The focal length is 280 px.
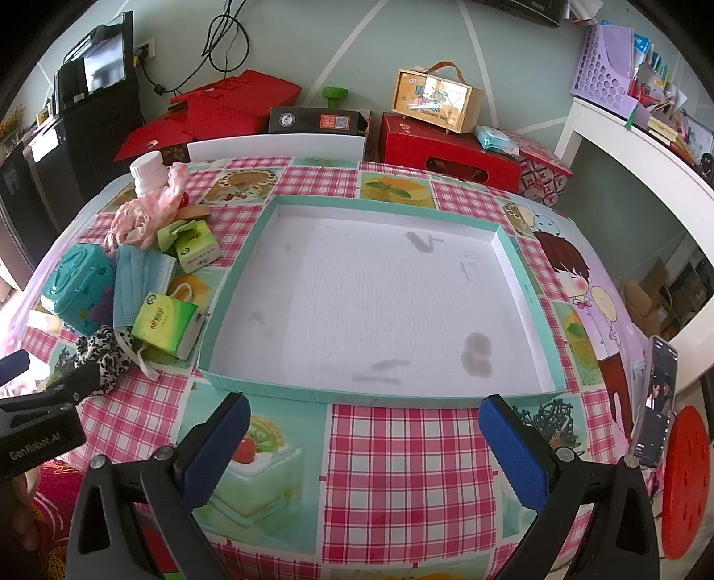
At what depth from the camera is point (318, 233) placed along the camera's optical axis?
305 millimetres

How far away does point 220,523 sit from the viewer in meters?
0.127

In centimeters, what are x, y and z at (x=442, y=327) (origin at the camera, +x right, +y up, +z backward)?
(7.2, -1.2, -24.1)

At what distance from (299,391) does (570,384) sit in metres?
0.259

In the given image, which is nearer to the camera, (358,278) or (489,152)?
(358,278)

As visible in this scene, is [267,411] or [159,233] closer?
[267,411]

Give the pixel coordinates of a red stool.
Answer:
(685, 481)

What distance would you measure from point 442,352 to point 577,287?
261 mm

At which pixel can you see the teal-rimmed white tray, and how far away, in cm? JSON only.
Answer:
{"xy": [375, 294], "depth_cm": 25.8}

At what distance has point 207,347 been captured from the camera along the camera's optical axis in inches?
7.28

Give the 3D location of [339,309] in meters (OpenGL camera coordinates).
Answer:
(-0.020, 0.004, -0.243)

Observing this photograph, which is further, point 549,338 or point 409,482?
point 549,338

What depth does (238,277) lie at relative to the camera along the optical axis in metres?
0.248

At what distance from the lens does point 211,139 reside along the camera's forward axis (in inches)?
17.65

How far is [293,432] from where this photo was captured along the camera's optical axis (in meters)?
0.178

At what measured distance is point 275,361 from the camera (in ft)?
0.683

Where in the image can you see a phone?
(656,394)

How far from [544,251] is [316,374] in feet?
1.237

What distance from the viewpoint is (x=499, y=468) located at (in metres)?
0.168

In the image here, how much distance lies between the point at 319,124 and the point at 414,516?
0.604 metres

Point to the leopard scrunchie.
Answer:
(101, 352)
